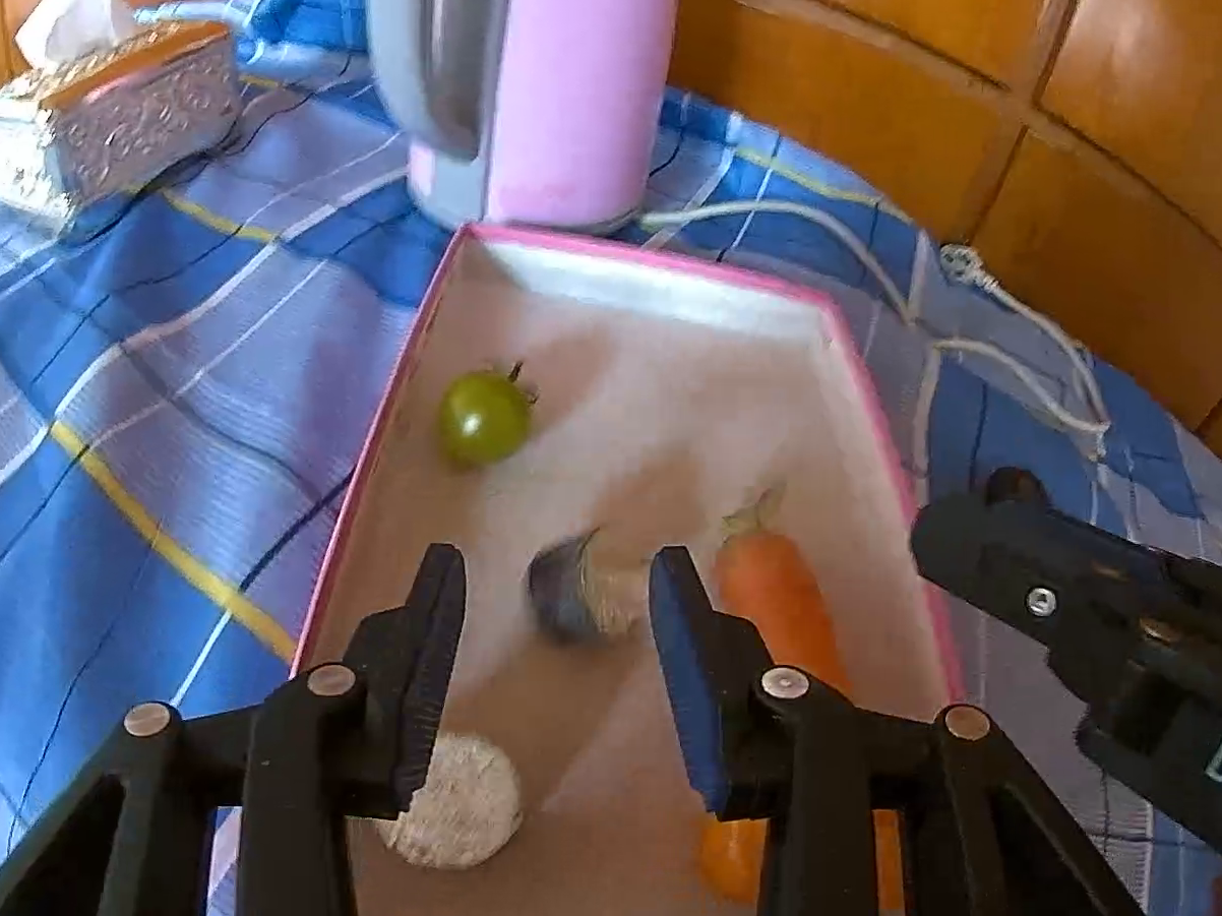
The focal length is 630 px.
Query: Measured side to side, is the green fruit larger than 10 mm? Answer yes or no.
Result: yes
Query: Which sits in front relative to the camera, the tissue box or the green fruit?
Result: Going with the green fruit.
